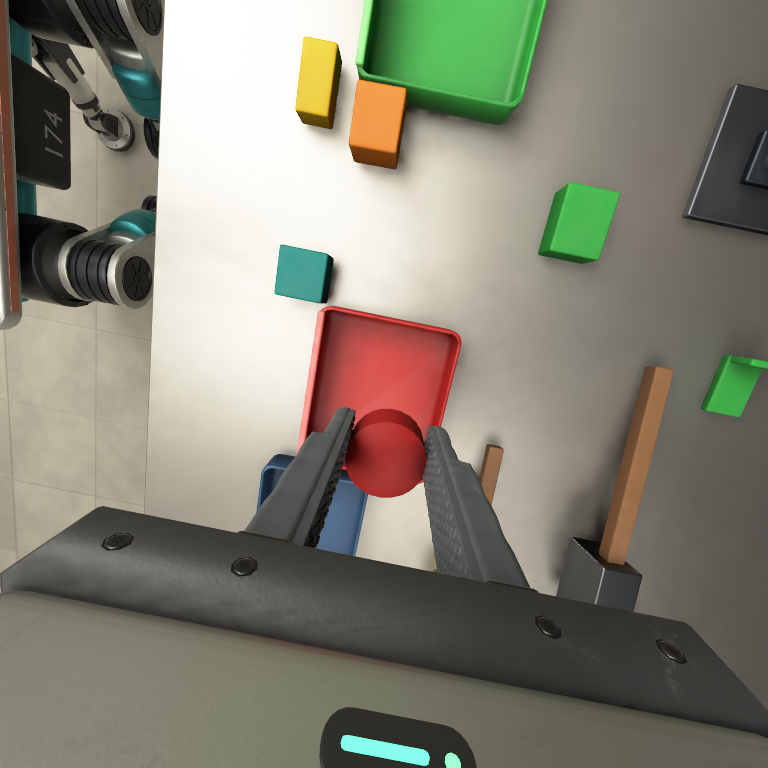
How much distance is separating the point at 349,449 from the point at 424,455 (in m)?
0.040

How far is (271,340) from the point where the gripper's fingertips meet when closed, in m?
0.171

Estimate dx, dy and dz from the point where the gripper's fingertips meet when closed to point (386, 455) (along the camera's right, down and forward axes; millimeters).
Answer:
(-1, 6, -29)

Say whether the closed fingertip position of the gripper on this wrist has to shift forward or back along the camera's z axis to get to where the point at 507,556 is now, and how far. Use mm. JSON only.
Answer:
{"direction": "back", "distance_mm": 107}

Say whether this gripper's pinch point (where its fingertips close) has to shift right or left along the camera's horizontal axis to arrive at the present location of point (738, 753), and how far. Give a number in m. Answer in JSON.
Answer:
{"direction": "right", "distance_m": 0.048}

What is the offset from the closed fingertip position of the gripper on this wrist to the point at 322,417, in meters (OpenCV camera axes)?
(-0.062, 0.001, 0.123)

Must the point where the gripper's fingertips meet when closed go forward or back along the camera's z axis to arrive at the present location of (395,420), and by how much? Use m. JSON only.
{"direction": "back", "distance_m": 0.022}

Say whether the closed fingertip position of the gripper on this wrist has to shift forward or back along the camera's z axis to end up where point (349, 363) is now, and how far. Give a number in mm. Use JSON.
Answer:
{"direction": "forward", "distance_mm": 110}

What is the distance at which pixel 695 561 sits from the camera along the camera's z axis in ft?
1.158

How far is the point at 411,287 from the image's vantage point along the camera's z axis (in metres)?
0.303

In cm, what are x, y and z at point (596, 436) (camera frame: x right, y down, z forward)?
(20.2, 5.0, 32.7)

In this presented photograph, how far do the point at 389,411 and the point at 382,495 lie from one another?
0.151ft

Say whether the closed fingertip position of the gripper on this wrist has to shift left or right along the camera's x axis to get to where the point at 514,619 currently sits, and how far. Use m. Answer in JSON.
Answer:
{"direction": "right", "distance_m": 0.022}

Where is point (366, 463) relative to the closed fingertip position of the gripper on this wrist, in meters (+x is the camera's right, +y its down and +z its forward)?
(-0.012, 0.010, -0.028)

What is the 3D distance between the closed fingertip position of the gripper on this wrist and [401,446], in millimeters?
31

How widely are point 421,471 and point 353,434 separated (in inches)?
1.62

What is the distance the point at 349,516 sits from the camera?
1.153ft

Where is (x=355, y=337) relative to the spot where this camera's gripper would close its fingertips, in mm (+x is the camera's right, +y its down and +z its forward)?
(-28, -73, 104)

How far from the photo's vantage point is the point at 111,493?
1.223 meters

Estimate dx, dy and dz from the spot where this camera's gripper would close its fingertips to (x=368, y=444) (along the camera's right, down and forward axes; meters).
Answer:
(-0.011, 0.000, -0.030)
